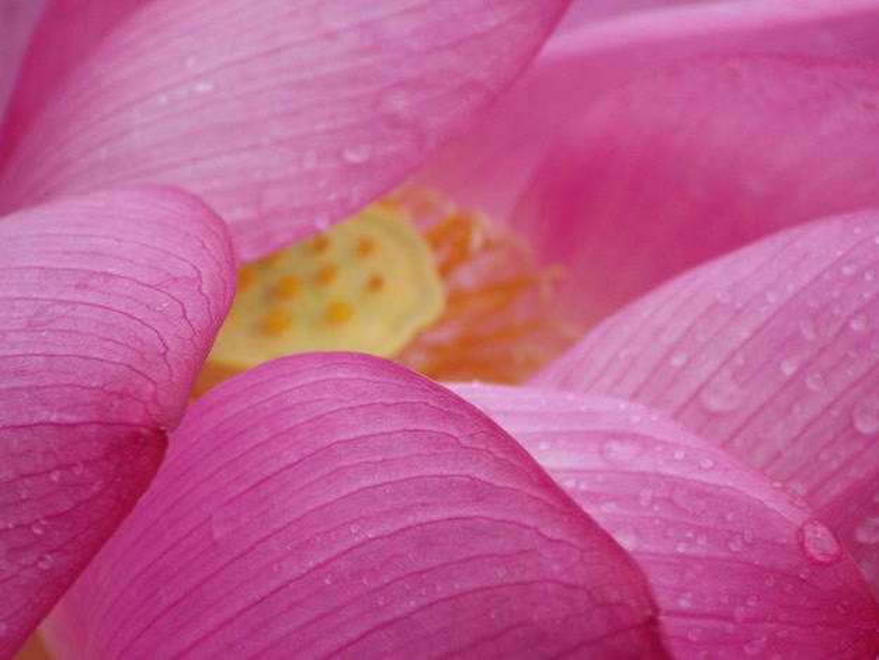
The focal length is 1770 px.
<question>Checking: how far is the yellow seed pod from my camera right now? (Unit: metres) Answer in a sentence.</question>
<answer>The yellow seed pod sits about 0.22 metres away.</answer>
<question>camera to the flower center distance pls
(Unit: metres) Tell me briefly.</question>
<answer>Around 0.22 metres.</answer>
